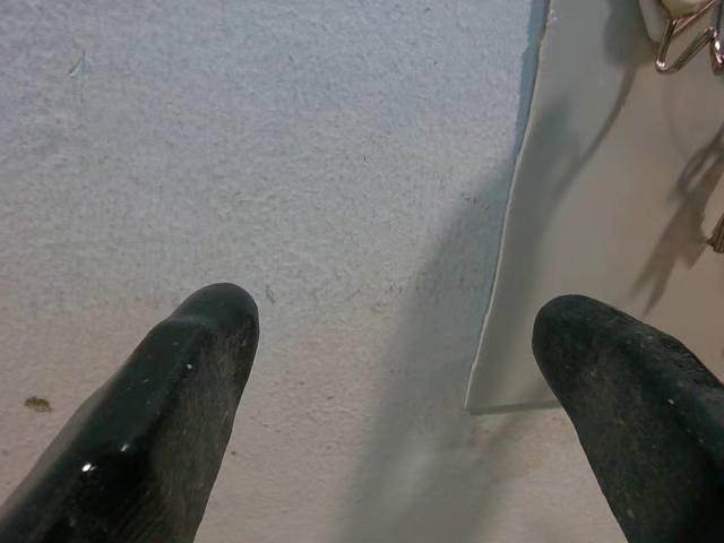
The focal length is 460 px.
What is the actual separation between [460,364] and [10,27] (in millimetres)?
212

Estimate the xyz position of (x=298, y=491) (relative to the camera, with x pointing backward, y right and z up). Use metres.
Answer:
(-0.232, -0.036, -0.111)

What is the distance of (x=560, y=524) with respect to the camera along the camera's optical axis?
0.981 feet

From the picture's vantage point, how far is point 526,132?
188 mm

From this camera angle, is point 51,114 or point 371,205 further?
point 371,205

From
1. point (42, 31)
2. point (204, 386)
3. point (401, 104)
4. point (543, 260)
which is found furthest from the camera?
point (543, 260)

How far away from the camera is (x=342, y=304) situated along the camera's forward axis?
0.20m

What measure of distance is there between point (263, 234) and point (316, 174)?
31 mm

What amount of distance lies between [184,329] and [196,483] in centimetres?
2.4

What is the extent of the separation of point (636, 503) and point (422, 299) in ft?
0.45

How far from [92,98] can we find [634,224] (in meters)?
0.23

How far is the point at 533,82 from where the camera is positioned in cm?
18.1

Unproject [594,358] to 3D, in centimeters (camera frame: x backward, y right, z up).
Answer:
(-8.1, 4.0, -1.5)

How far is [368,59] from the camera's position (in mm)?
162

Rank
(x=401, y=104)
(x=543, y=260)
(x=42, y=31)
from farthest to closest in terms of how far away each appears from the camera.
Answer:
(x=543, y=260) → (x=401, y=104) → (x=42, y=31)

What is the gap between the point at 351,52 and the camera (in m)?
0.16

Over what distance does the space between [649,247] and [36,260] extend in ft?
0.87

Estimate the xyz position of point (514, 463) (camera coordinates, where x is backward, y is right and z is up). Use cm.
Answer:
(-26.6, 8.3, -11.1)

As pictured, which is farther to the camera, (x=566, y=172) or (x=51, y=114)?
(x=566, y=172)

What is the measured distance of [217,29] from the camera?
0.478 feet

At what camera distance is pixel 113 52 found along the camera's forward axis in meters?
0.14

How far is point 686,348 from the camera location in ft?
0.24
